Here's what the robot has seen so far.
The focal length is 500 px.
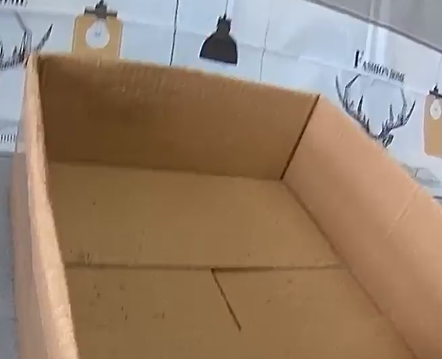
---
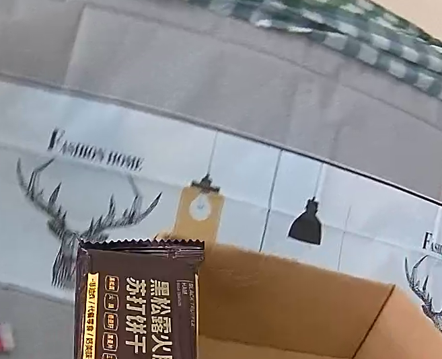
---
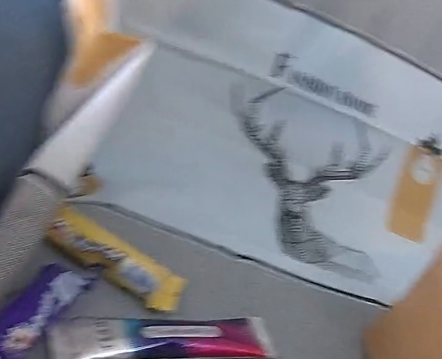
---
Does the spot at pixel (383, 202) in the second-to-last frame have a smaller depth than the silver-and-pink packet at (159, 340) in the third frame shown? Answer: nope
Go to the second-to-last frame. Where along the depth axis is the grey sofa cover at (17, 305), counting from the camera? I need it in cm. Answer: 46.5
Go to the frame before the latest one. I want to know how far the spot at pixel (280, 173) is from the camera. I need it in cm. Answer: 72.3
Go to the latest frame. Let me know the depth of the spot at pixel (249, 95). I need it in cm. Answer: 53.3
